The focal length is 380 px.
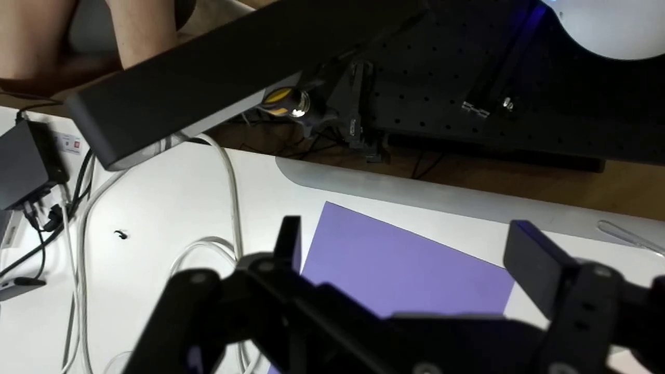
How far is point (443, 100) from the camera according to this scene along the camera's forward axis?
18.57 inches

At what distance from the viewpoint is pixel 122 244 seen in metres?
0.623

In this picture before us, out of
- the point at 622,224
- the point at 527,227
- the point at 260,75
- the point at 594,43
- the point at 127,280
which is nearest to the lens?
the point at 527,227

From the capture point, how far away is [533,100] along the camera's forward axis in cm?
44.7

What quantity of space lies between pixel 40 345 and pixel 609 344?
85.6 centimetres

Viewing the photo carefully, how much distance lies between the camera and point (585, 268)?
117 millimetres

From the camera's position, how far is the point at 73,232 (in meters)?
0.645

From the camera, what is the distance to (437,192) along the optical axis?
495mm

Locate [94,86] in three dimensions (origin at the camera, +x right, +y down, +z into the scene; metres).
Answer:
(-0.101, -0.043, 0.161)

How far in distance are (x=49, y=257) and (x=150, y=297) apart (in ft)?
0.700

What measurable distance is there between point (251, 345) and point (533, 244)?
50.2cm

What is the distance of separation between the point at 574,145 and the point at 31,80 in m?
1.241

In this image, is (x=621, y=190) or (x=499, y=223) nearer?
(x=499, y=223)

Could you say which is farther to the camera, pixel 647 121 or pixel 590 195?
pixel 590 195

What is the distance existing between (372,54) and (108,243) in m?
0.515

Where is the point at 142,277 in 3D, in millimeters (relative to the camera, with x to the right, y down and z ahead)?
(-309, 142, 613)

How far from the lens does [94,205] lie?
2.088 feet

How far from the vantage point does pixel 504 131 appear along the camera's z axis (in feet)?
1.495

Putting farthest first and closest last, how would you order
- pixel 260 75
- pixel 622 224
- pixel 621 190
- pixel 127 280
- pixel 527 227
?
pixel 621 190 > pixel 127 280 > pixel 622 224 > pixel 260 75 > pixel 527 227

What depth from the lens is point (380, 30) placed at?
0.627ft

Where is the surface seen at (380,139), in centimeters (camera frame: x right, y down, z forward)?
(6.4, -6.8, 52.3)

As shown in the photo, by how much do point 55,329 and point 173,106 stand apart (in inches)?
27.55

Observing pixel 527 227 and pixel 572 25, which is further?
pixel 572 25
